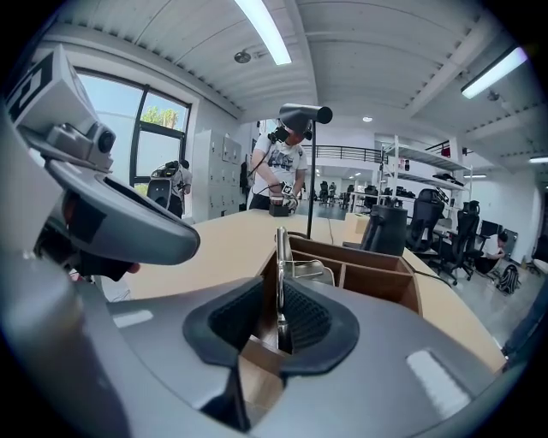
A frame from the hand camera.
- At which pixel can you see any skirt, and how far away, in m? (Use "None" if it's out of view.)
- None
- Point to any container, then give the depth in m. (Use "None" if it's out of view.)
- (x=378, y=276), 0.23 m
